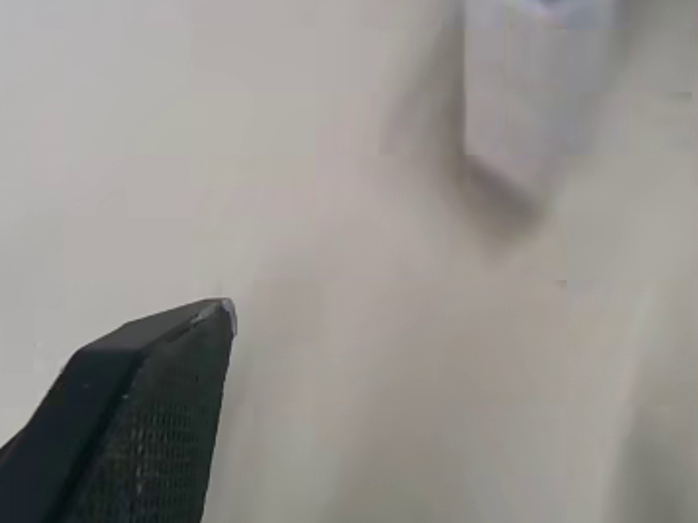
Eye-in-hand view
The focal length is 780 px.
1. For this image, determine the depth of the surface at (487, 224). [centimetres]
About 16 centimetres.
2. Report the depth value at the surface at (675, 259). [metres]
Estimated at 0.16 metres.
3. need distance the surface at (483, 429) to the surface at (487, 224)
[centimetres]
The distance is about 5 centimetres.
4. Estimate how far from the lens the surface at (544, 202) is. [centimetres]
The camera is 17 centimetres from the surface at (544, 202).
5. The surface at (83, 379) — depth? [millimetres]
Somewhere near 76 millimetres.
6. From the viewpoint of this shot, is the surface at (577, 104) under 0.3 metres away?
Yes.
